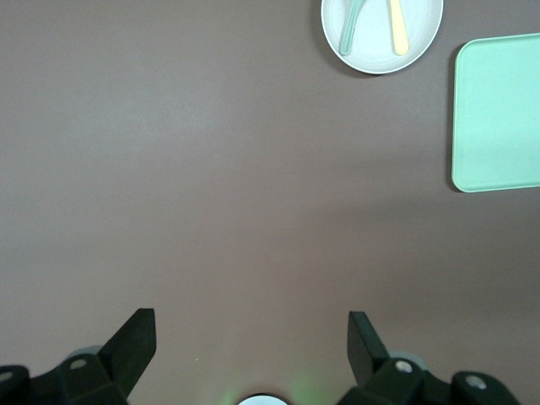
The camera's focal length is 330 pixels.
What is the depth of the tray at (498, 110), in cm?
57.9
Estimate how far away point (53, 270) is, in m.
0.65
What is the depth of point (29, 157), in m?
0.60
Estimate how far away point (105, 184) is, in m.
0.61
